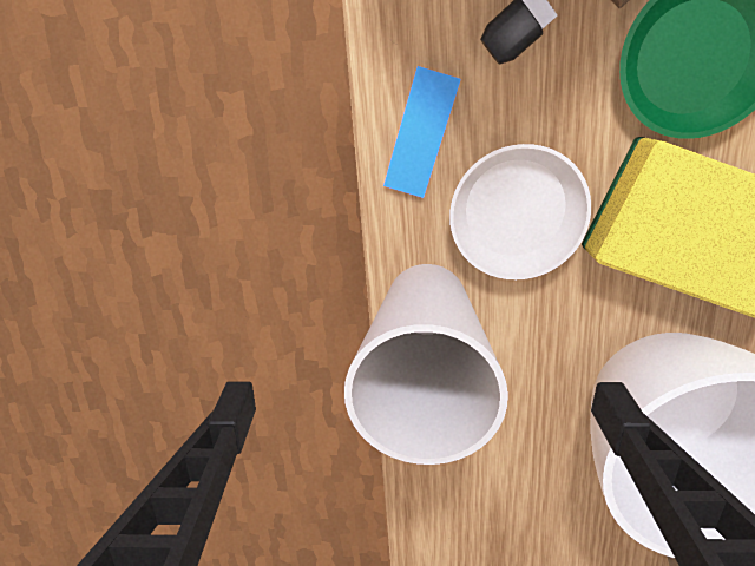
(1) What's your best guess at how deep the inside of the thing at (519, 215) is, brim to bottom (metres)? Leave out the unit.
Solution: 0.014
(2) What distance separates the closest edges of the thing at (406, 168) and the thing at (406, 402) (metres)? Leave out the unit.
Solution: 0.039
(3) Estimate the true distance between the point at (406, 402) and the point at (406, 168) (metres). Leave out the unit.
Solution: 0.122
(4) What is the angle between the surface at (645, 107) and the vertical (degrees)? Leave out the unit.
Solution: 43
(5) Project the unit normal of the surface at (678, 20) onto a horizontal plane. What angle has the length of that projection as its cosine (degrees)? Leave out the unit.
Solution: 90
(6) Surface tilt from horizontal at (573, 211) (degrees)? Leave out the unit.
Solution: 58
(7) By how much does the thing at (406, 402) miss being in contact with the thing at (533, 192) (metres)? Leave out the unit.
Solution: 0.013
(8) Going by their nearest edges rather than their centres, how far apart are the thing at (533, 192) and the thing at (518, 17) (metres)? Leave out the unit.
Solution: 0.039
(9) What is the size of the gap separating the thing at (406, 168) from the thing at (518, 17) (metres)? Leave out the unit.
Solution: 0.018
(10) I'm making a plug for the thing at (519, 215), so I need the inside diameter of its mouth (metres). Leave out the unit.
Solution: 0.067
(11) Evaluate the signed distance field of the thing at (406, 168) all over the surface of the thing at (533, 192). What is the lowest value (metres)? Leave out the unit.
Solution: 0.017
